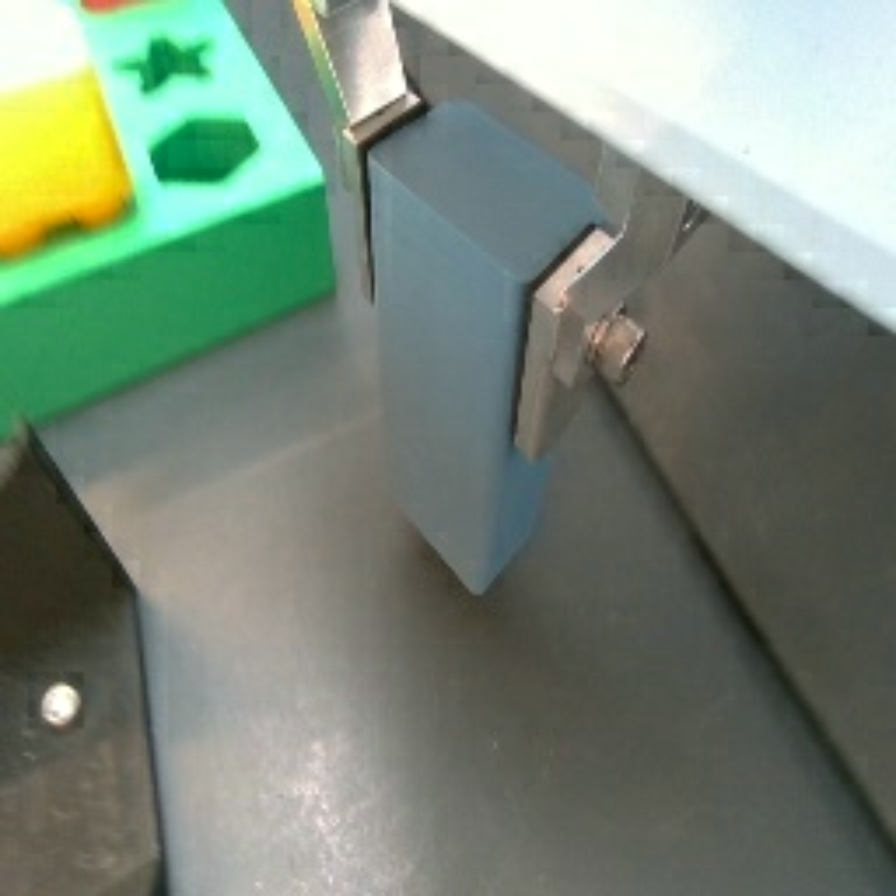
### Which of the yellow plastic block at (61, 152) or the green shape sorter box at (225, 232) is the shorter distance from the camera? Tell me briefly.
The nearer one is the yellow plastic block.

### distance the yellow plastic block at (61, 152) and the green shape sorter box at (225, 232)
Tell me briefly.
It's about 6 cm.

